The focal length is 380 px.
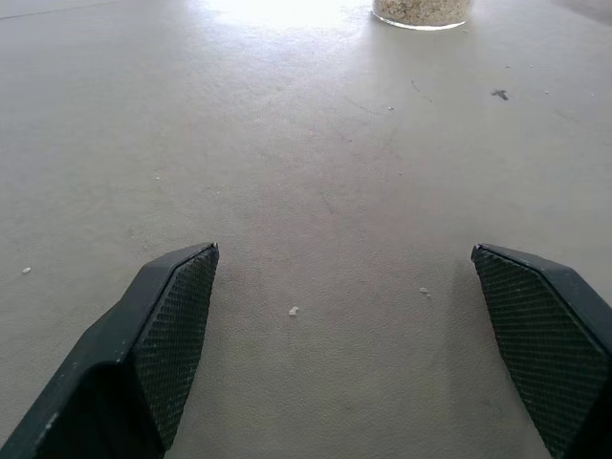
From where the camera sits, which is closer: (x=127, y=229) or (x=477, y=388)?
(x=477, y=388)

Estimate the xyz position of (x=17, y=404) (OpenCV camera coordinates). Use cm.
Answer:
(-6.3, 3.7, 8.1)

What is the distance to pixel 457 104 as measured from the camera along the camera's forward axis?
0.17m

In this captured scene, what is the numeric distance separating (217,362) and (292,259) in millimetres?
35

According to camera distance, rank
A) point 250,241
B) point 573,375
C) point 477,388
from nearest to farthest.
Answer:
point 573,375, point 477,388, point 250,241

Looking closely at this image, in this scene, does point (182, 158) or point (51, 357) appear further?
point (182, 158)

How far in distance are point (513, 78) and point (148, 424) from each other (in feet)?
0.68

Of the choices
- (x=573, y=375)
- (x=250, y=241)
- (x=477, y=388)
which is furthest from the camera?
(x=250, y=241)

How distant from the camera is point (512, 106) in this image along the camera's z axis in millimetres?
169

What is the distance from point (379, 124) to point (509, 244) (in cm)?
7.1

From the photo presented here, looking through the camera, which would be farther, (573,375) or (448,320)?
(448,320)

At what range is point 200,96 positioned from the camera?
171 millimetres

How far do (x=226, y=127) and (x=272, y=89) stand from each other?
3.6 centimetres

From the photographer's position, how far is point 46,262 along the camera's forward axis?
107mm

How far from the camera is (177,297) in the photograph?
0.07 m

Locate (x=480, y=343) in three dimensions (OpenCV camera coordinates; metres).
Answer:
(0.041, 0.028, 0.094)

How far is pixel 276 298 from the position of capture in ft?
0.33

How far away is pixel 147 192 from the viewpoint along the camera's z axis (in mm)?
127

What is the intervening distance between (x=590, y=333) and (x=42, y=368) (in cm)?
11.0

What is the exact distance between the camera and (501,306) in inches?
3.47

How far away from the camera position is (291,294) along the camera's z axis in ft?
0.34

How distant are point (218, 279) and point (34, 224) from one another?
0.208 feet

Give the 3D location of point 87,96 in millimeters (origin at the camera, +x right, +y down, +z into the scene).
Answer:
(-100, -60, 167)
